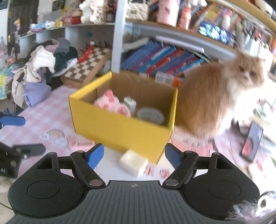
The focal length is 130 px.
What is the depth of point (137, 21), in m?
0.468
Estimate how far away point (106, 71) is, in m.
0.722
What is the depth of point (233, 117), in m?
0.327
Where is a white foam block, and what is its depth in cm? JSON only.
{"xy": [133, 161], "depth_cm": 26.5}
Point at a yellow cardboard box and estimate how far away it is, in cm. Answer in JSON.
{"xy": [120, 130], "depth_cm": 26.7}
